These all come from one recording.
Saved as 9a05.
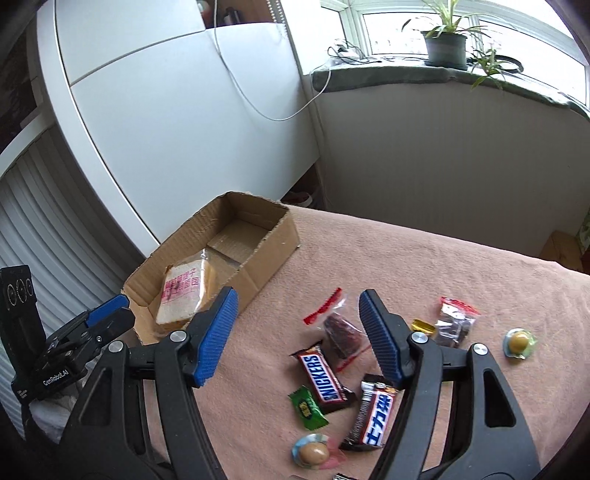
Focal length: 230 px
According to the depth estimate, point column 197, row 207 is 44.6 cm from the camera.
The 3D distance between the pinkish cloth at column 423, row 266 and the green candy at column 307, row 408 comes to 21.3 cm.
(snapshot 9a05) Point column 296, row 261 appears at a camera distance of 31.5 cm.
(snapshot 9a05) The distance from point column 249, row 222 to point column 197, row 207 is 13.6 cm.
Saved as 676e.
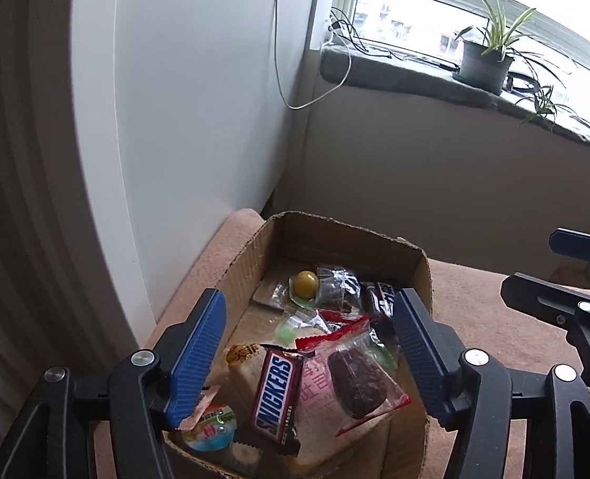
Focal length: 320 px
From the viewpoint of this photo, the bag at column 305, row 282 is 31.7 cm away.
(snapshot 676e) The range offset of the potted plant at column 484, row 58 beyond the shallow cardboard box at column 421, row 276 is 30.1 cm.
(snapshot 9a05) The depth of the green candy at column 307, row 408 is 16.4 cm.
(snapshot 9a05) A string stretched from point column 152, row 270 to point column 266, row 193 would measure 38.7 cm.
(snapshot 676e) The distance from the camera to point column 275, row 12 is 38.7 cm.
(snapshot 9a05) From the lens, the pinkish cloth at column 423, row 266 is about 25.4 cm away.
